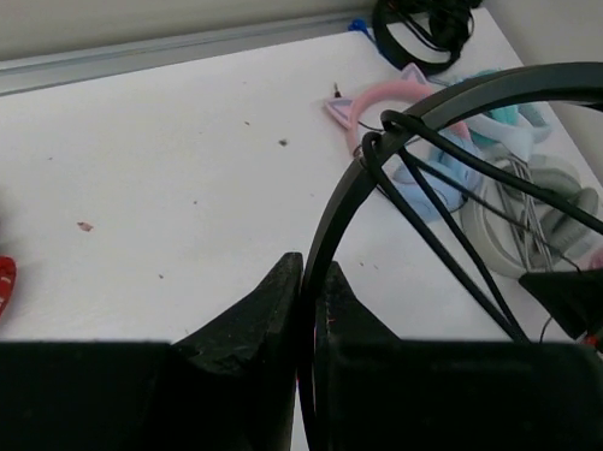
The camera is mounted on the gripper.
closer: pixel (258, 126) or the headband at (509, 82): The headband at (509, 82).
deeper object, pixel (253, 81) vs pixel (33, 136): Pixel (253, 81).
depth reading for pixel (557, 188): 25.3 inches.
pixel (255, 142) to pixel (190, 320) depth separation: 3.9 inches.
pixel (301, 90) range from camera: 25.6 inches.
